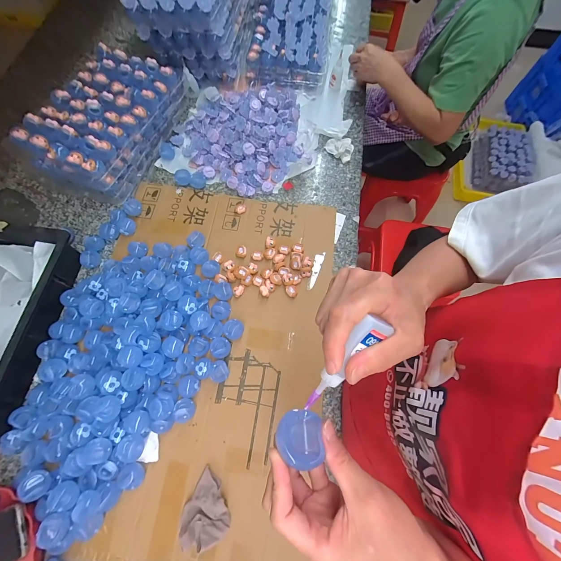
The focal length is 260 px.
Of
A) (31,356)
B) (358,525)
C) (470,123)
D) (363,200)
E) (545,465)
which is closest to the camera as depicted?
(545,465)

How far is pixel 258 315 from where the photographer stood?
593 mm

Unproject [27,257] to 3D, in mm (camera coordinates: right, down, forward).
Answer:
(-592, -54, 613)

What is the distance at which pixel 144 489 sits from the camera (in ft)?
1.577

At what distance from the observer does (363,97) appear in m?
0.858

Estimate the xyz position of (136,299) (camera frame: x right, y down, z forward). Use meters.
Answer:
(-0.301, 0.040, 0.547)

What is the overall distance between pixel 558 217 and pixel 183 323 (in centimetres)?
57.6

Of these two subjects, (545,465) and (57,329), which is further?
(57,329)

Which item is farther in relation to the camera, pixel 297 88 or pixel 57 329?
pixel 297 88

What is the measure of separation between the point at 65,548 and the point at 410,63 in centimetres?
135.5

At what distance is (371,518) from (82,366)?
0.582 meters

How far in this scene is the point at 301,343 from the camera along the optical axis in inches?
22.54

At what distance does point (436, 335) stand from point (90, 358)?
61.4cm

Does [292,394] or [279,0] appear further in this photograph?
[279,0]

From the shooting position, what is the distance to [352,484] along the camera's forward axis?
0.613ft

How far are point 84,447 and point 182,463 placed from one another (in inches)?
6.71

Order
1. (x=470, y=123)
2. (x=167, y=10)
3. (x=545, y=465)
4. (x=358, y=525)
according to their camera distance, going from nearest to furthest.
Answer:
(x=545, y=465)
(x=358, y=525)
(x=167, y=10)
(x=470, y=123)

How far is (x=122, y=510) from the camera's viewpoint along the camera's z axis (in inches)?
18.56

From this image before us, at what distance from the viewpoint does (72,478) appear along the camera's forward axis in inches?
17.81

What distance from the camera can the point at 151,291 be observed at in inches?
22.36

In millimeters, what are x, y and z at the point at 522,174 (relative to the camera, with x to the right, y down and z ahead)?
(1306, -574, 1412)

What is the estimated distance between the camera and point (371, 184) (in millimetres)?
1079

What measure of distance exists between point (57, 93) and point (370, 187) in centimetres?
102.7
